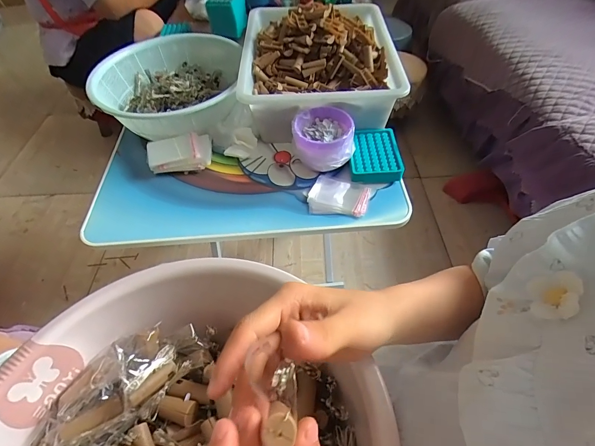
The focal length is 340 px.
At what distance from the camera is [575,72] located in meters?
0.882

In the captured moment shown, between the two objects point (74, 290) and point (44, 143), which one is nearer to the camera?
point (74, 290)

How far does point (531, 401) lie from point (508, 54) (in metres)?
1.153

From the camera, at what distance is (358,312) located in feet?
0.632

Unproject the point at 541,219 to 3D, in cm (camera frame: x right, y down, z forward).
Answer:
(21.0, -0.3, 28.5)

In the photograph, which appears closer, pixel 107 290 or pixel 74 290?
pixel 107 290

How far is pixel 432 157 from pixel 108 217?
3.783 feet

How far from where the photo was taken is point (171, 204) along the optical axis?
626 millimetres

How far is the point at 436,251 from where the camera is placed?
1.101m

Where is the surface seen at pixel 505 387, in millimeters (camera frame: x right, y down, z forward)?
(124, 98, 195)

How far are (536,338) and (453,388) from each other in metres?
0.064

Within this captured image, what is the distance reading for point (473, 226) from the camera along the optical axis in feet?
3.760

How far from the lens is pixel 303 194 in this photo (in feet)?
2.061

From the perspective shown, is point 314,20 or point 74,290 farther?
point 74,290

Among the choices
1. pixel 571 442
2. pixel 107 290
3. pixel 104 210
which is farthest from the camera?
pixel 104 210

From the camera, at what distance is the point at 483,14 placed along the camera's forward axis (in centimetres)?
117.6

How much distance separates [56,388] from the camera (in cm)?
32.3

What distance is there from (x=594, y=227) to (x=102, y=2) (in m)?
1.347

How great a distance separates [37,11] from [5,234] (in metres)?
0.779

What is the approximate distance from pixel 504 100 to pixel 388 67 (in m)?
0.512

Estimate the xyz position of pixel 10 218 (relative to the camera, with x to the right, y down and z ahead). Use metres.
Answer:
(-1.072, -0.015, 1.281)

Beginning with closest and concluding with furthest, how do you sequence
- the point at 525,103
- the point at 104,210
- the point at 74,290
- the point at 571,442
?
the point at 571,442, the point at 104,210, the point at 525,103, the point at 74,290

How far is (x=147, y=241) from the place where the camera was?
0.580 meters
